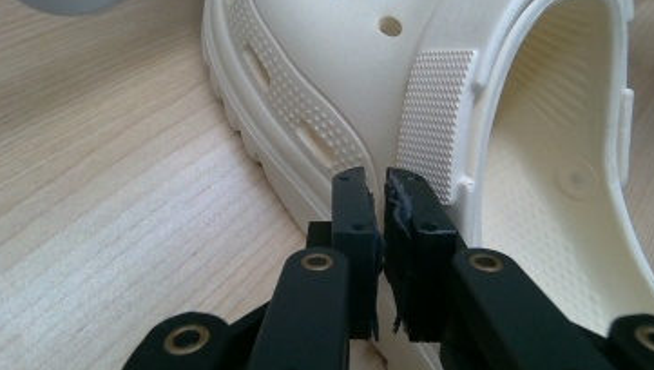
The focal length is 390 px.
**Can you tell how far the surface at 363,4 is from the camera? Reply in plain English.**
Relative to the camera, the surface at 363,4 sits at a depth of 0.137 meters.

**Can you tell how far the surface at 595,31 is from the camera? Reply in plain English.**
Relative to the camera, the surface at 595,31 sits at a depth of 0.141 meters.

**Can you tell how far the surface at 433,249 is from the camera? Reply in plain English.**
Relative to the camera, the surface at 433,249 sits at a depth of 0.078 meters.

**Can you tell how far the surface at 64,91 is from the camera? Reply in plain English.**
Relative to the camera, the surface at 64,91 sits at a depth of 0.151 meters.

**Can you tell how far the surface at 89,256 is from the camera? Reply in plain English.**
Relative to the camera, the surface at 89,256 sits at a depth of 0.132 meters.

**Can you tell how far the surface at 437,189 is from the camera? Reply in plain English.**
Relative to the camera, the surface at 437,189 sits at a depth of 0.098 meters.

